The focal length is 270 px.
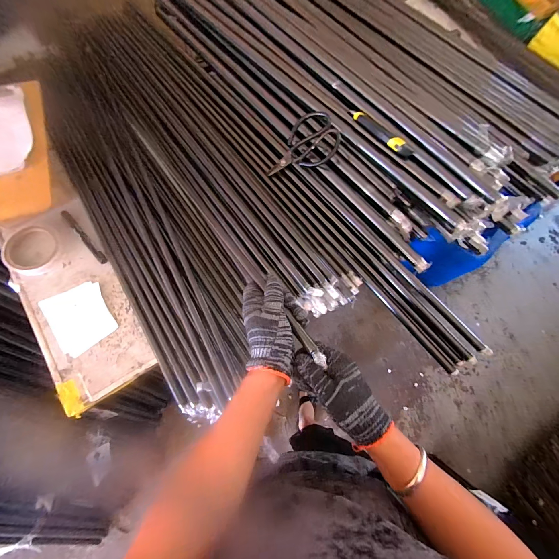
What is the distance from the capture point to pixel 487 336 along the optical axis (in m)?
1.391

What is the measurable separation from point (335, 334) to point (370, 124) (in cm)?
105.1

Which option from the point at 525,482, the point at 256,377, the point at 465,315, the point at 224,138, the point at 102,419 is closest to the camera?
the point at 256,377

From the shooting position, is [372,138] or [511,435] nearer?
[372,138]

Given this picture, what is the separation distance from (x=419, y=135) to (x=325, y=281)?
0.354 meters

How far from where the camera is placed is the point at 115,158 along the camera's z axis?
0.555 m

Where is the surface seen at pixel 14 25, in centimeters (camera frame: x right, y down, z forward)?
(-65.1, -62.4, 65.6)

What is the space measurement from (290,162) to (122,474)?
1.106 m

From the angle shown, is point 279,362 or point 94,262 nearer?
point 279,362

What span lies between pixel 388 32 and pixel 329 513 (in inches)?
39.62

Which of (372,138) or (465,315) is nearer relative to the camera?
(372,138)

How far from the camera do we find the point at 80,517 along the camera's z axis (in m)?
0.803

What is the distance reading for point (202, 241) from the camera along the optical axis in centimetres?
52.5

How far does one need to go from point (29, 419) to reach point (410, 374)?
1405 mm

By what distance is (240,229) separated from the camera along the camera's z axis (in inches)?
20.74

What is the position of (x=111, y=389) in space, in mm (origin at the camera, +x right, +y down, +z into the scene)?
(-278, 182, 442)

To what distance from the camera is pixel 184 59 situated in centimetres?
63.9

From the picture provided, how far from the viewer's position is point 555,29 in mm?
722

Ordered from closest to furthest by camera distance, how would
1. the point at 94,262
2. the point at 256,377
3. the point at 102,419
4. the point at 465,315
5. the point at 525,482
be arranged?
the point at 256,377
the point at 94,262
the point at 102,419
the point at 525,482
the point at 465,315

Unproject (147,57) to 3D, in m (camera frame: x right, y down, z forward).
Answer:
(-0.318, -0.535, 0.642)

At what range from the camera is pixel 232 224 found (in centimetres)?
52.9

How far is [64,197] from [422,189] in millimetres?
711

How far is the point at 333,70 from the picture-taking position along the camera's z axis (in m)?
0.583
